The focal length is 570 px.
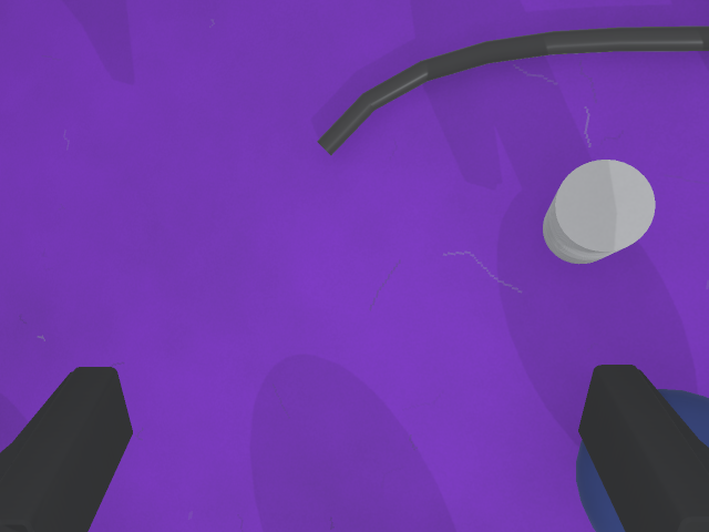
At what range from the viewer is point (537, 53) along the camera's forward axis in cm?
16.4

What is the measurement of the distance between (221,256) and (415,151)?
0.237 ft

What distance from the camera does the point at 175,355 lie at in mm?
191

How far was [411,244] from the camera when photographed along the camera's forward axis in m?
0.17

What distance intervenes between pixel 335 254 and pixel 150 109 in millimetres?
85

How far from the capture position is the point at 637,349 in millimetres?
156

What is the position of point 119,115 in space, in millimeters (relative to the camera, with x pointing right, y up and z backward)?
(-84, 53, -203)

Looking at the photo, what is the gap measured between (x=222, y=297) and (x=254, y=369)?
1.02 inches

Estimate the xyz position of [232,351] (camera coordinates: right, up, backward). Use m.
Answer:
(-0.040, -0.028, -0.186)

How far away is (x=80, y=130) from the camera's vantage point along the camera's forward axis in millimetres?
206

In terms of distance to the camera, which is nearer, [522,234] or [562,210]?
[562,210]

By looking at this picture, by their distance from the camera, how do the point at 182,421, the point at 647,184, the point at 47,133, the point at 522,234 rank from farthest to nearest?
the point at 47,133 → the point at 182,421 → the point at 522,234 → the point at 647,184

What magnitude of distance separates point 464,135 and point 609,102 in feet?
0.14

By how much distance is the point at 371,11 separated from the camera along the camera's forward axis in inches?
7.16

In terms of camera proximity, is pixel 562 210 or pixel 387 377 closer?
pixel 562 210

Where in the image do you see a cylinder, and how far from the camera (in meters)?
[598,212], 0.125 meters

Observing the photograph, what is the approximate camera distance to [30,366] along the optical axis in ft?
0.67

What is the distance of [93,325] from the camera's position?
0.654 feet
